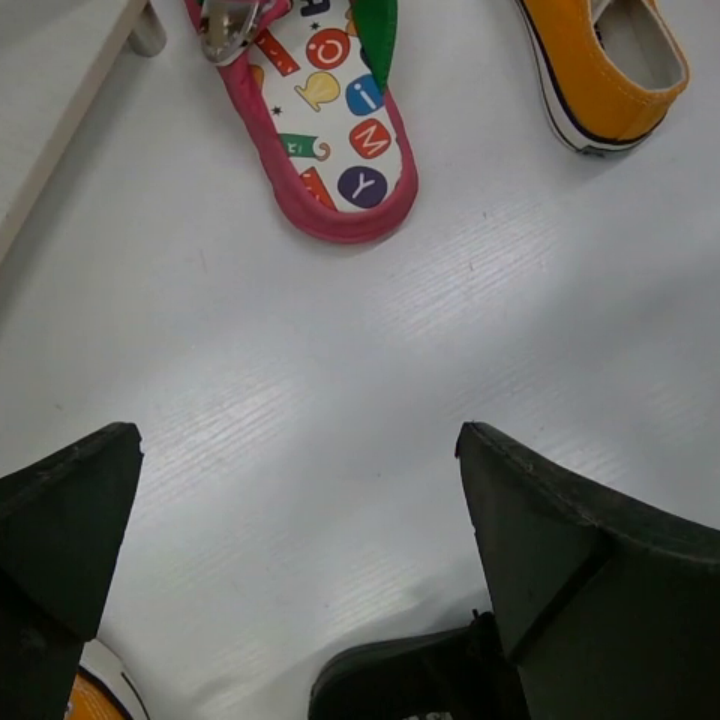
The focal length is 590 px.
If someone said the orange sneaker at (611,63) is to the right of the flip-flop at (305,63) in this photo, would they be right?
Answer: yes
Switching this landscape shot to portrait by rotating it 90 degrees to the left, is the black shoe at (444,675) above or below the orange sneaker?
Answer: below
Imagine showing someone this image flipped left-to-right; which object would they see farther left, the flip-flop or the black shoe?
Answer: the black shoe
